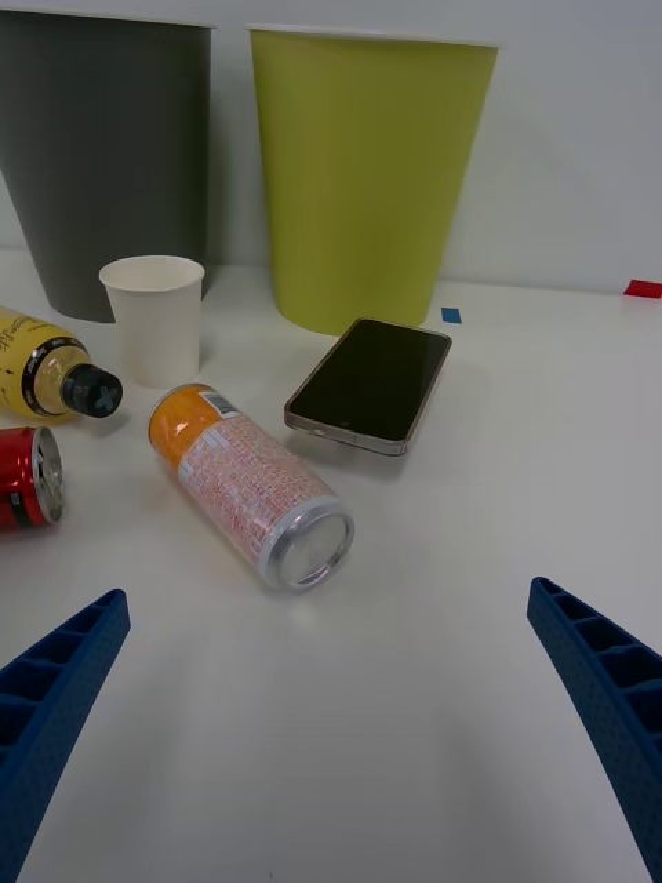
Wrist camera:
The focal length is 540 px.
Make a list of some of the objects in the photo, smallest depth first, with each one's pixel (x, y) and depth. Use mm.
1. orange and white can: [294, 530], 242 mm
2. red soda can: [31, 464], 275 mm
3. yellow bottle: [46, 371], 342 mm
4. black smartphone: [371, 391], 353 mm
5. white paper cup: [155, 301], 361 mm
6. yellow-green bin: [367, 141], 394 mm
7. dark gray bin: [104, 122], 396 mm

